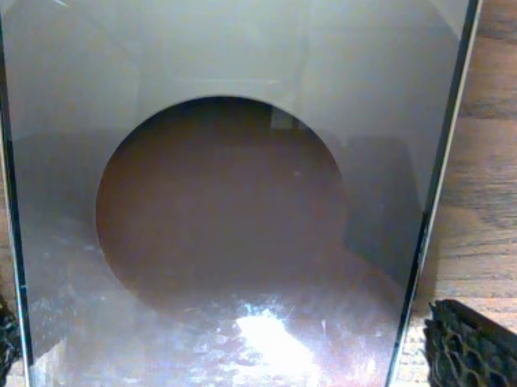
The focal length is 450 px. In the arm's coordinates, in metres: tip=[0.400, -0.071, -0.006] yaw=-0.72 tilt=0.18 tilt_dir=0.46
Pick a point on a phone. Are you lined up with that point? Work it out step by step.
Phone: at (230, 60)
Where the gripper would land: (204, 328)
Error right in the image ≈ 0.004 m
Error up in the image ≈ 0.056 m
Image right, in the arm's axes = (cos(yaw), sin(yaw)) = (cos(-0.72), sin(-0.72)) = (0.752, -0.659)
Image up, in the arm's axes = (-sin(yaw), cos(yaw)) = (0.659, 0.752)
Move = error right × image right + error up × image up = 0.004 × (0.752, -0.659) + 0.056 × (0.659, 0.752) = (0.040, 0.039) m
Goal = tip + move = (0.400, -0.071) + (0.040, 0.039) = (0.440, -0.032) m
Length of the move = √(0.040² + 0.039²) = 0.056 m
Lined up (within 0.02 m)? 0.056 ≥ 0.02, so no
